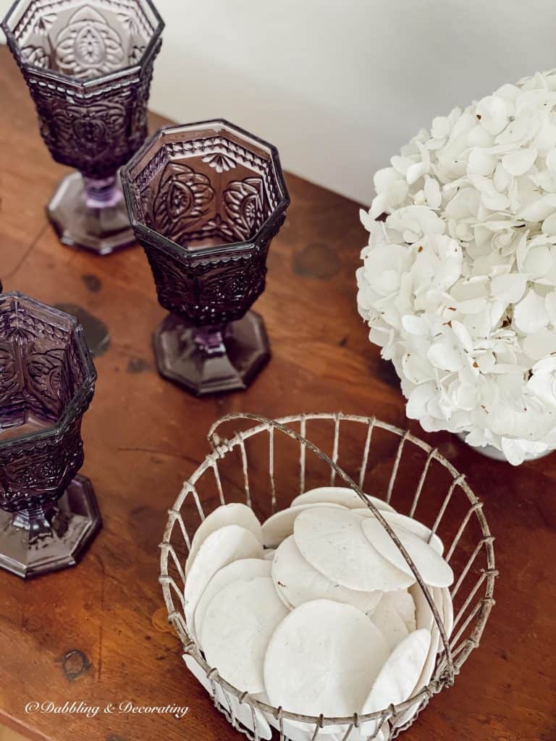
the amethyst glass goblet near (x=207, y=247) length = 15 centimetres
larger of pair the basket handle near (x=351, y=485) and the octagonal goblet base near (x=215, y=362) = the basket handle
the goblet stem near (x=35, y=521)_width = 2 centimetres
